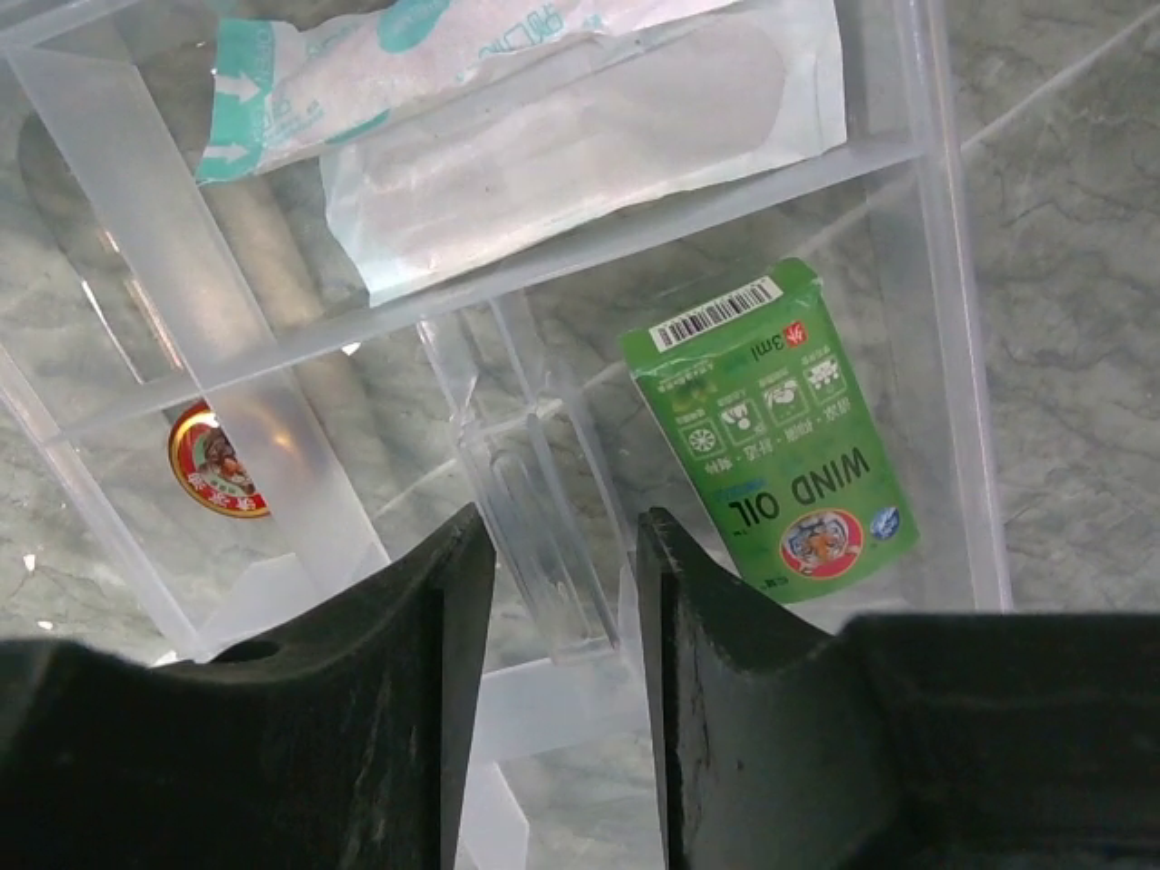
Along whichever side is longest, how long is the green carton? Give it in cm.
Answer: 5.8 centimetres.
The green carton: how wide? Give it in cm.
Answer: 3.2 centimetres.
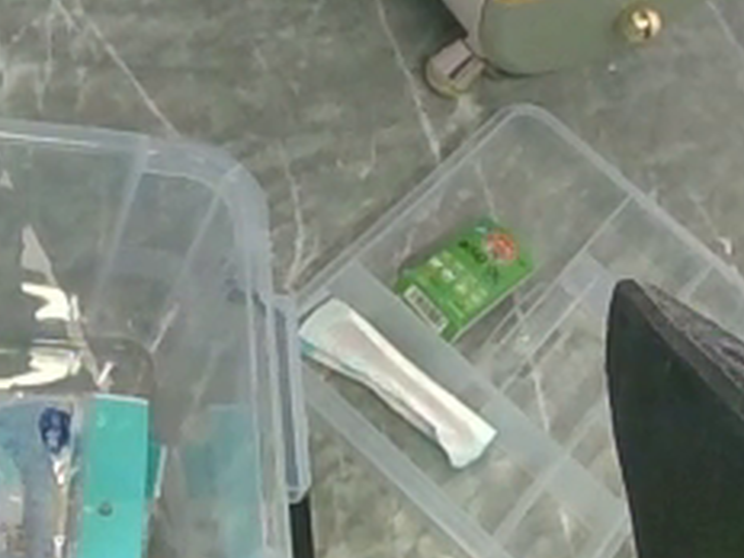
The green packet at <456, 280>: how wide? Give it in cm.
Answer: 3.4 centimetres.
